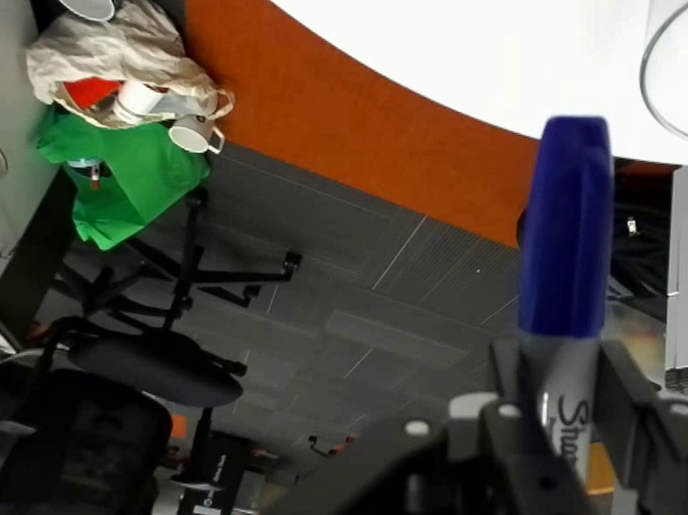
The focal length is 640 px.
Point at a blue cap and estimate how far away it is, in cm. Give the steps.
Pixel: (567, 236)
Opposite edges: (560, 335), (577, 118)
Size in pixels = √((577 - 560)² + (335 - 118)²) = 218 px
True size ≈ 4.6 cm
Depth = focal length × true size / size in pixels = 640 × 4.6 / 218 = 13.5 cm
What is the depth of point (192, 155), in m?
1.782
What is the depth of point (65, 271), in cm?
266.4
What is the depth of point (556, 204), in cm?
13.2
